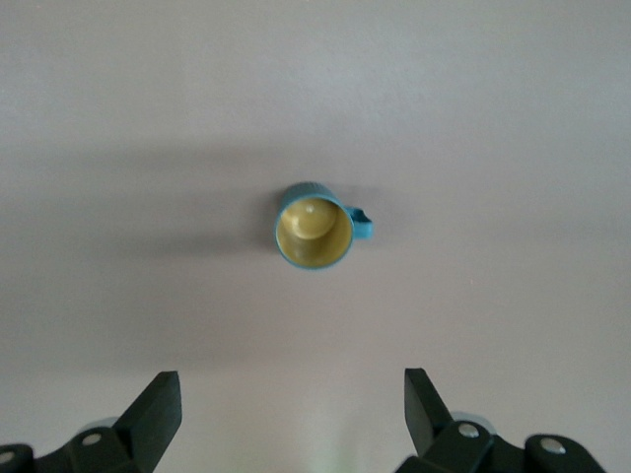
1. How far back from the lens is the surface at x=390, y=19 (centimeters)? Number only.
42.1
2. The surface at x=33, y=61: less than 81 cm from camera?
yes
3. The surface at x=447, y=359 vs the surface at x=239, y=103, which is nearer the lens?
surface at x=239, y=103
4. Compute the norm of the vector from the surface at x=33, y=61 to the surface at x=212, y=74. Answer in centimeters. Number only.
19.2
